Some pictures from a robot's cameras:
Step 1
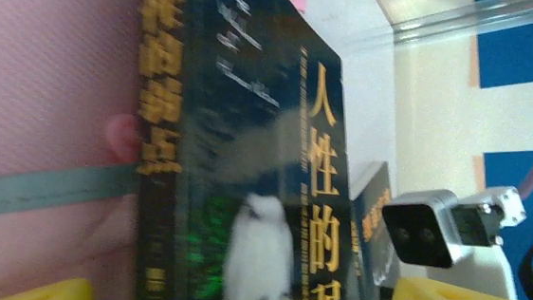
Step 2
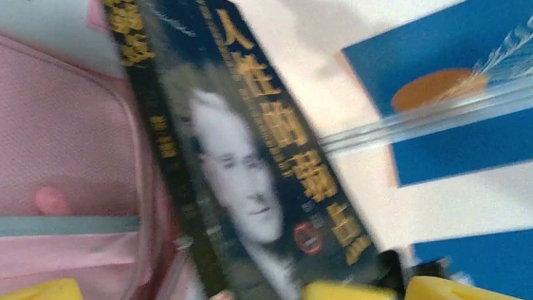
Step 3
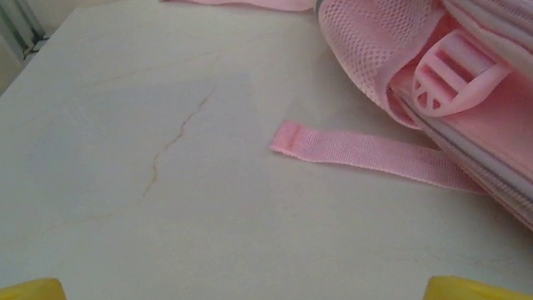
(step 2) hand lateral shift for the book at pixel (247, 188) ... right: 0.2 centimetres
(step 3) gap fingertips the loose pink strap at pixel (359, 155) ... 13.6 centimetres
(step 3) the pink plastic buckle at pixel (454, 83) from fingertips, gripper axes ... right: 8.9 centimetres, then up: 3.3 centimetres, then forward: 8.4 centimetres
